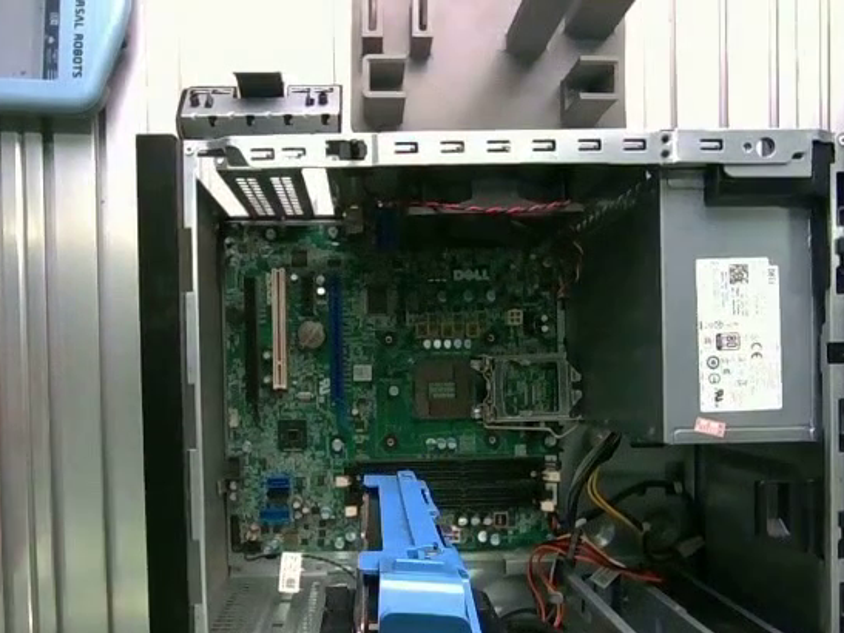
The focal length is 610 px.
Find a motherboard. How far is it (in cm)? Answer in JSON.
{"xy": [380, 355], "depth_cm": 44.7}
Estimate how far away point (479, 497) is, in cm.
44.3
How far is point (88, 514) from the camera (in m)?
0.465
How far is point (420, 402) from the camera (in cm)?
44.5
